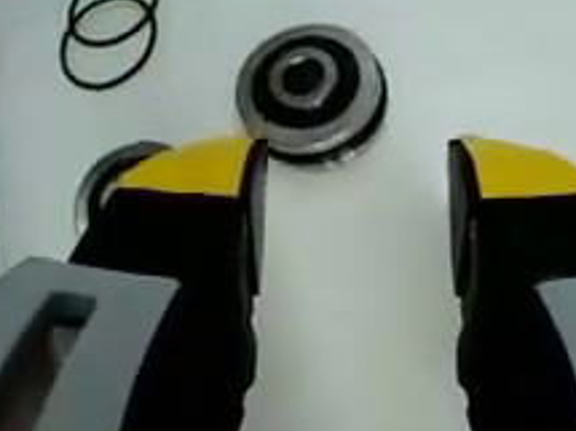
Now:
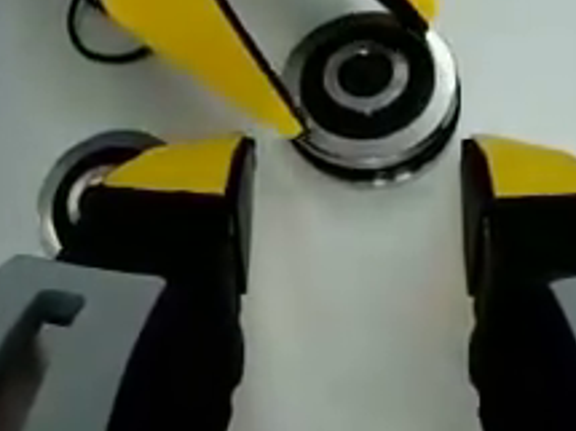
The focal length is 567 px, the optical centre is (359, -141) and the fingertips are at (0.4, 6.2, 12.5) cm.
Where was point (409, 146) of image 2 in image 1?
[345, 132]
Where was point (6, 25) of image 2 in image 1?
[6, 65]
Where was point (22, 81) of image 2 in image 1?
[26, 116]
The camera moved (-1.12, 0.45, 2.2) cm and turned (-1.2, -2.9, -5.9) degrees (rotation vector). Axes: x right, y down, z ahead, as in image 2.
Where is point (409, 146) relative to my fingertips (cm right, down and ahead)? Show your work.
In image 1: (345, 132)
Lens distortion: too large to triangulate
Depth: about 11.0 cm
Right of the camera: about 1.1 cm
Down from the camera: about 6.2 cm
From the fingertips = (right, down, depth) - fingertips = (1.1, 6.2, 11.0) - (0.4, 6.2, 12.5) = (0.7, 0.0, -1.5) cm
Between the fingers? yes
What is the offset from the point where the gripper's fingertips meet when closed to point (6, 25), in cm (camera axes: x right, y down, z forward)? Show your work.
In image 1: (6, 65)
Lens distortion: too large to triangulate
Depth: about 16.8 cm
Right of the camera: about -12.6 cm
Down from the camera: about 5.9 cm
From the fingertips = (right, down, depth) - fingertips = (-12.6, 5.9, 16.8) - (0.4, 6.2, 12.5) = (-13.0, -0.3, 4.3) cm
Between the fingers? no
